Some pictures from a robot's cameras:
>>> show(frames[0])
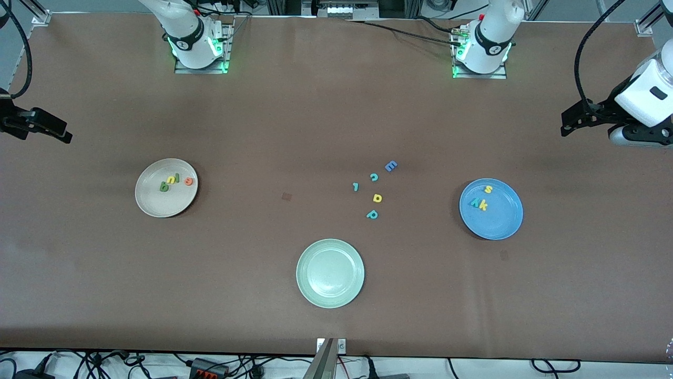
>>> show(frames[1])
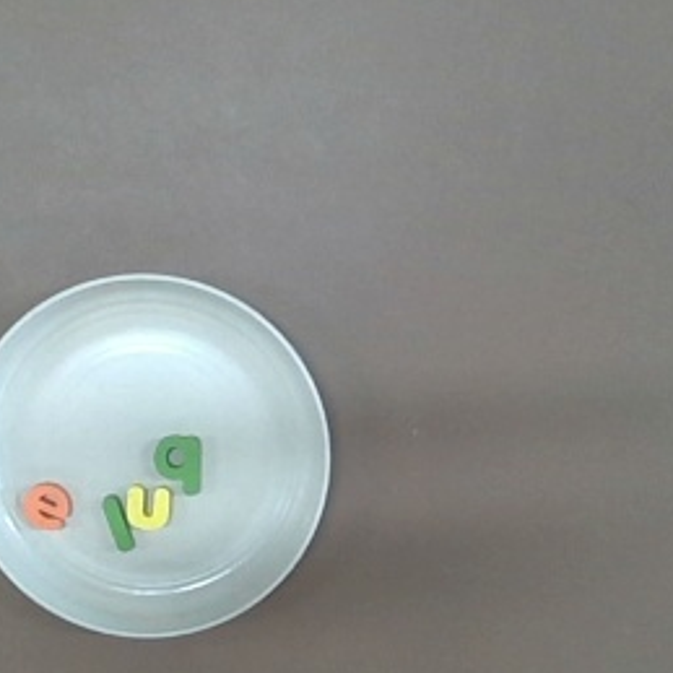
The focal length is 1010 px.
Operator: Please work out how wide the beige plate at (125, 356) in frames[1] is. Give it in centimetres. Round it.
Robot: Approx. 20 centimeters
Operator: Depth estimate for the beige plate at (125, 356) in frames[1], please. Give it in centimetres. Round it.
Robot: Approx. 55 centimeters
